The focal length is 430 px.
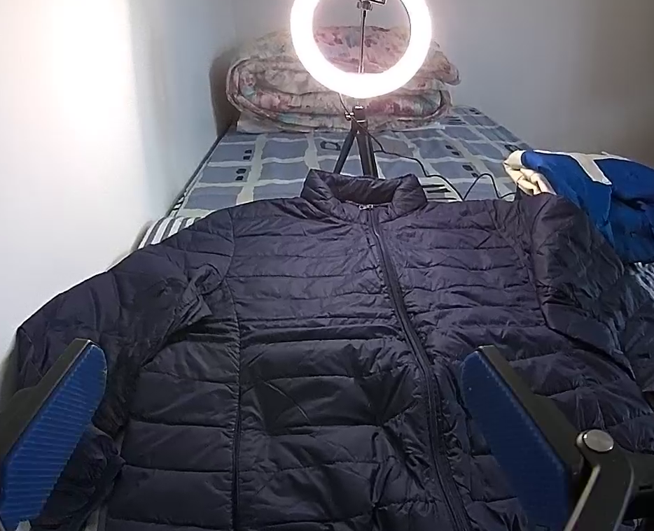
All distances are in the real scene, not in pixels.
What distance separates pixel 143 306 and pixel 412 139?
1.003 meters

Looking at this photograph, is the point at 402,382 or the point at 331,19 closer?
the point at 402,382

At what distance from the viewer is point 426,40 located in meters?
0.729

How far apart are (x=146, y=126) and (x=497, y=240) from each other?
2.209 ft

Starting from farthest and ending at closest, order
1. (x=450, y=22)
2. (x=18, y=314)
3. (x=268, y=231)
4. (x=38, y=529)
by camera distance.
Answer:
(x=450, y=22) → (x=268, y=231) → (x=18, y=314) → (x=38, y=529)

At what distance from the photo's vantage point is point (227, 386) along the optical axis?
442 millimetres

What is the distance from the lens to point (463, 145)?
1.244m

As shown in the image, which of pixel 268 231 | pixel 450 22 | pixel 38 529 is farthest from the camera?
pixel 450 22

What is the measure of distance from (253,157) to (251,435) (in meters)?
0.882

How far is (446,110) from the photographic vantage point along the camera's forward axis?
131.6cm

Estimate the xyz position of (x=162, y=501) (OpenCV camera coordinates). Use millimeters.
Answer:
(-135, 211, 320)

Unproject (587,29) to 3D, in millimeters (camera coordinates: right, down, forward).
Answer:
(1224, -1018, 1501)

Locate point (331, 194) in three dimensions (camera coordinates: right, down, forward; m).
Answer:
(0.009, -0.132, 0.799)

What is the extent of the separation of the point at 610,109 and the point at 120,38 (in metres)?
2.114

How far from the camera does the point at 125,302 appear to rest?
1.793 feet

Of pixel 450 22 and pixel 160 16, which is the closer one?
pixel 160 16

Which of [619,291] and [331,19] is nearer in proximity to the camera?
[619,291]

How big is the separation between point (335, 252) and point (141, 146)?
0.401m

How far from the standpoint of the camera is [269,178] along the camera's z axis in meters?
1.001

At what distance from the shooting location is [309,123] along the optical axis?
1327 millimetres

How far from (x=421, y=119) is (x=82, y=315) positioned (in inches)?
46.03

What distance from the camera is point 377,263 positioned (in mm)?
657

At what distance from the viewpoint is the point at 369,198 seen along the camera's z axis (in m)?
0.824
